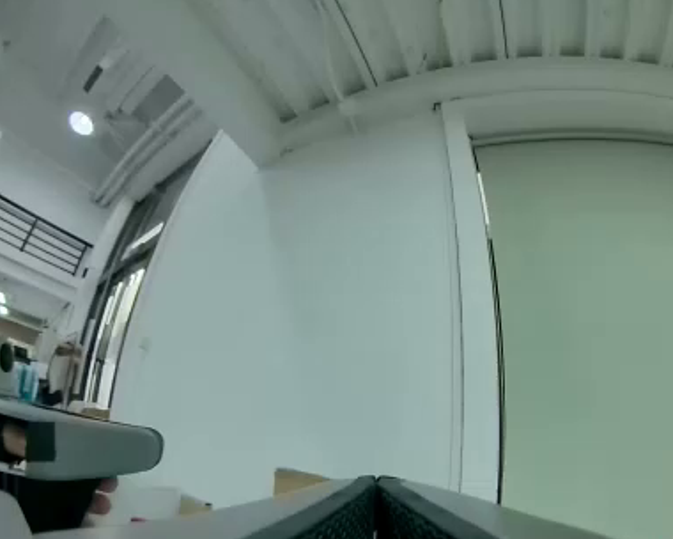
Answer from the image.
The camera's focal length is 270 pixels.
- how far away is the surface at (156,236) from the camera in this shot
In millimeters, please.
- 3691mm, roughly.
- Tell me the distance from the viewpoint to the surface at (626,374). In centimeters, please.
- Roughly 53.0cm.
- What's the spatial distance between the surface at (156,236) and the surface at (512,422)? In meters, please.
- It's about 4.498m.
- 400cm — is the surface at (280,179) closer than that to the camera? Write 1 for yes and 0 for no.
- 1
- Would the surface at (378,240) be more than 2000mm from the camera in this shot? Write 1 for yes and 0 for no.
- 0
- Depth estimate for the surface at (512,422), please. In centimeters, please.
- Looks like 63.6cm.
